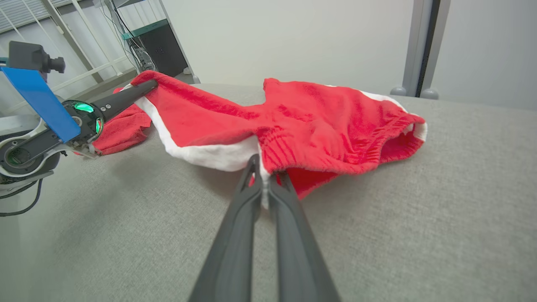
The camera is 160 mm above the table.
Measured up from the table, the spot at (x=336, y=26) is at 29 mm.
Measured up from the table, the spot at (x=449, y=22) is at 19 mm.
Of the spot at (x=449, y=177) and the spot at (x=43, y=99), the spot at (x=43, y=99) is higher.
